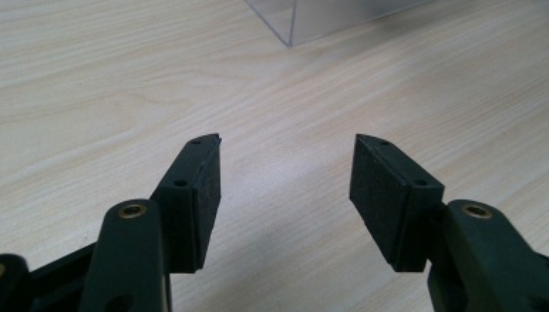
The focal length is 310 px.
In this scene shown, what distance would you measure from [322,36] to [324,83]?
4.4 centimetres

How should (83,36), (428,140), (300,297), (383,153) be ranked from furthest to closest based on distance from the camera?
(83,36) → (428,140) → (300,297) → (383,153)

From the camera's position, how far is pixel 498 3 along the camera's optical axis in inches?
10.04

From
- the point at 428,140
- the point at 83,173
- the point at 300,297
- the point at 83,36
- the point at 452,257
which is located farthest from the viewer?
the point at 83,36

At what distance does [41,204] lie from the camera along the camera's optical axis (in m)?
0.132

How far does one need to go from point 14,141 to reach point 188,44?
4.35 inches

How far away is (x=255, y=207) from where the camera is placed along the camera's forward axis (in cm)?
14.0

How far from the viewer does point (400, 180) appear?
7.8 centimetres

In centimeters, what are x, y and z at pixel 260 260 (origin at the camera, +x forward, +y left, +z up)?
(12.7, 0.6, -4.3)

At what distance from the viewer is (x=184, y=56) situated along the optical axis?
0.633ft

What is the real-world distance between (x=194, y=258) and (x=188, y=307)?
0.047 metres

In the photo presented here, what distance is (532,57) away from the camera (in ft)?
0.716

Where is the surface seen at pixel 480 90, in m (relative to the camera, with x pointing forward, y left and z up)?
(0.196, -0.129, 0.041)

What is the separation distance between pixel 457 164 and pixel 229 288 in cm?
13.0

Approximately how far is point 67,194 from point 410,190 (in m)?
0.141

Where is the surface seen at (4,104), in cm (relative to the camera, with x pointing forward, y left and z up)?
(16.1, 14.5, 2.8)

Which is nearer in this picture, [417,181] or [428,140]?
[417,181]

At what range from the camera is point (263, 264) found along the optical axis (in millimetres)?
126

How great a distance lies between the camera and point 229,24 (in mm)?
214

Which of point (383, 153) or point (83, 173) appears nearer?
point (383, 153)

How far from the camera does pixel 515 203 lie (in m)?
0.152

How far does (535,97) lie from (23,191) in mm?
287

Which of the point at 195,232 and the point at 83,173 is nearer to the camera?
the point at 195,232
